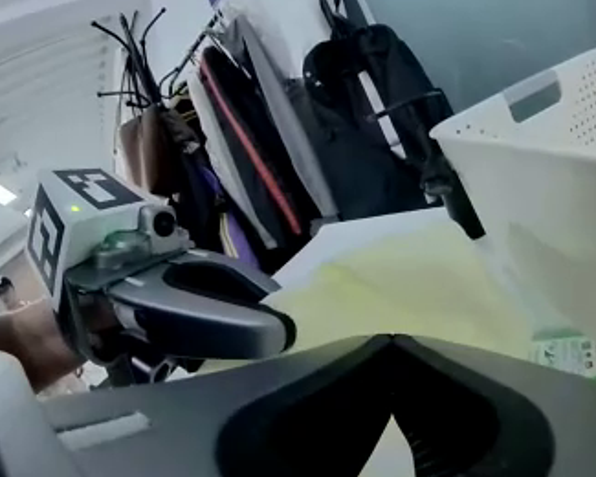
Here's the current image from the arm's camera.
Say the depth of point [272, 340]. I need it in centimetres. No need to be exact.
15 cm
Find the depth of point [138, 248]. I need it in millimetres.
185 mm
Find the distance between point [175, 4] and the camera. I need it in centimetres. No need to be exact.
126 cm
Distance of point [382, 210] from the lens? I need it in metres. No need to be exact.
0.56 m
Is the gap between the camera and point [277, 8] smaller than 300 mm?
No
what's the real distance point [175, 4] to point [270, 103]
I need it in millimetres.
1222 mm
